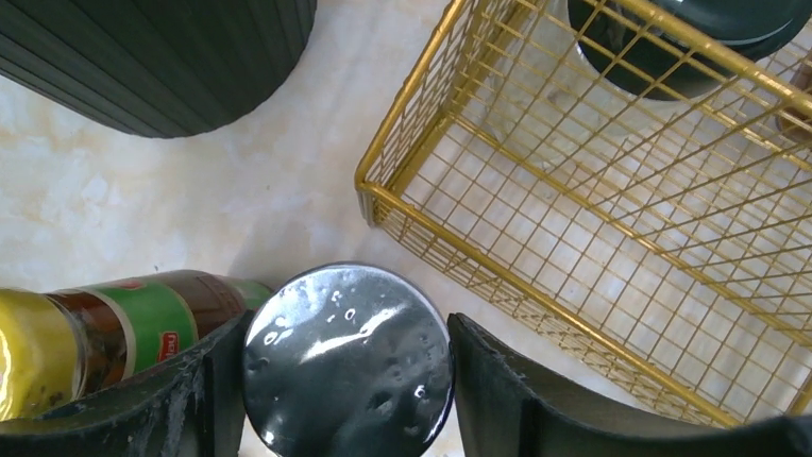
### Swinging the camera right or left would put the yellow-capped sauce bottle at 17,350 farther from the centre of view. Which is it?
right

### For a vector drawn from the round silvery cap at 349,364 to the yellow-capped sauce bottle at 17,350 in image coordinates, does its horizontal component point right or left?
left

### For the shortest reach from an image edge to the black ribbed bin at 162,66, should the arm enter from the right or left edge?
left

